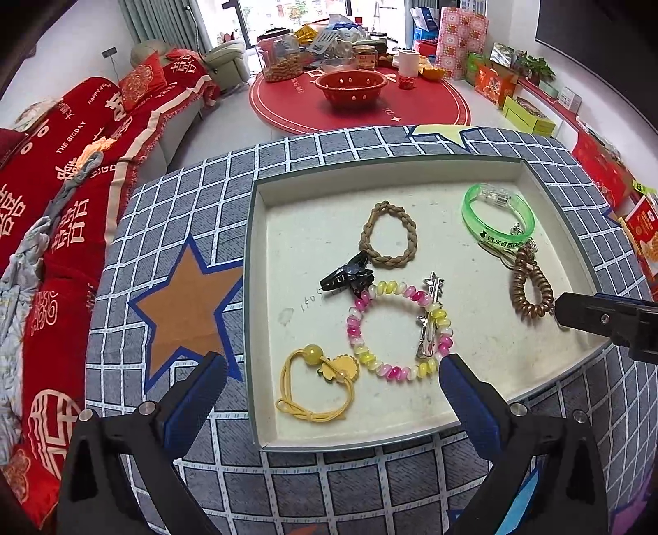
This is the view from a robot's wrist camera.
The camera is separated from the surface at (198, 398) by 8 cm.
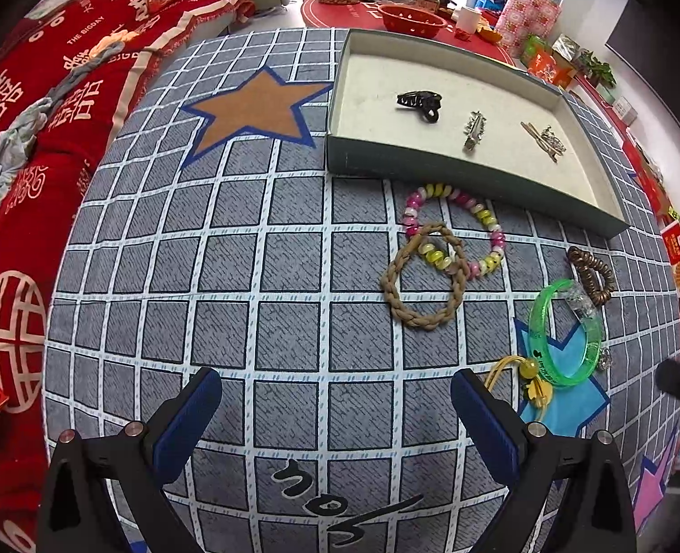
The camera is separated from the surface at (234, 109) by 20 cm.
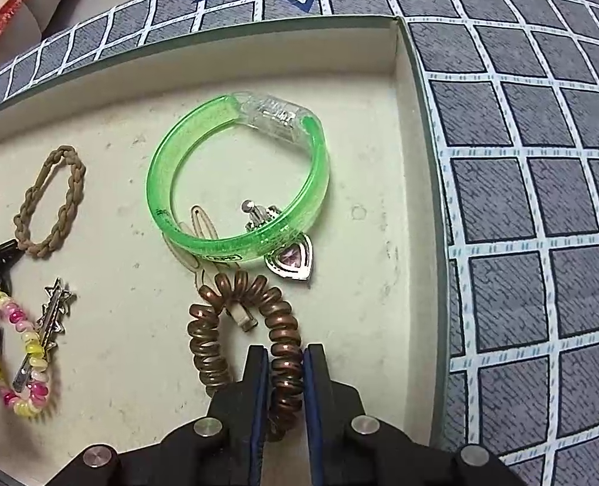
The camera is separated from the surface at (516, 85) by 15 cm.
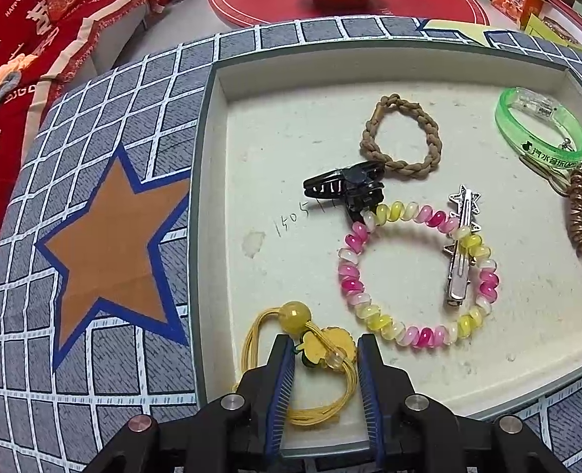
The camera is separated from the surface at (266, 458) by 6 cm.
